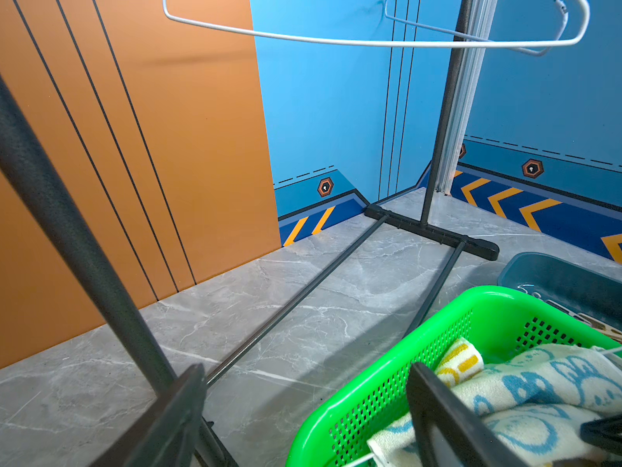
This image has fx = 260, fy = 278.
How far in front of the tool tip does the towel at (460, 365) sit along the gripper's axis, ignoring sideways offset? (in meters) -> 0.148 meters.
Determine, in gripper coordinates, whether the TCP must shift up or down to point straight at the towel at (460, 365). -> Down.
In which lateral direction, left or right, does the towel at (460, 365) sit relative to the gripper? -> Right.
